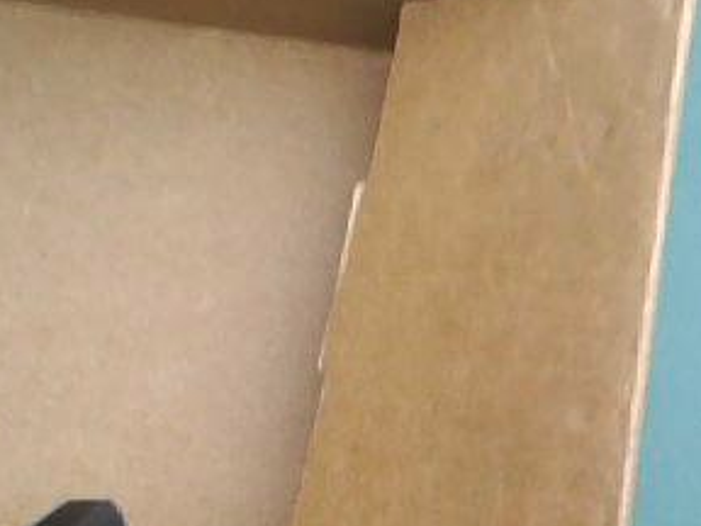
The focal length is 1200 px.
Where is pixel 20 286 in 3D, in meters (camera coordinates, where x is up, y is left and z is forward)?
(-0.007, 0.103, 0.387)

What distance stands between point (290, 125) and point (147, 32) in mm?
59

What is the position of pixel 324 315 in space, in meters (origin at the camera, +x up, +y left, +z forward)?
(-0.017, 0.008, 0.380)

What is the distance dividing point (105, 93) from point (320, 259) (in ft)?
0.299

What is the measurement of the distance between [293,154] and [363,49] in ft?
0.143

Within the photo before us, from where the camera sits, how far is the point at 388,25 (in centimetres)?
38.5

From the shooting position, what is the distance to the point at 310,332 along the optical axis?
0.379 metres

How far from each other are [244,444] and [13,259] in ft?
0.313

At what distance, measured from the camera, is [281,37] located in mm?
407

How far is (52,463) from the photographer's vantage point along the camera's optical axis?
37.0 centimetres

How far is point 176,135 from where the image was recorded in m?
0.399

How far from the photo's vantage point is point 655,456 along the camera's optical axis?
1.209 feet

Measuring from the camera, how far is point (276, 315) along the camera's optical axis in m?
0.380

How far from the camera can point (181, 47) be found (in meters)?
0.408

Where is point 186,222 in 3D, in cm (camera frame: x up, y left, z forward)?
(1.3, 5.2, 39.0)

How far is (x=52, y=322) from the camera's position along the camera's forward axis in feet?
1.257
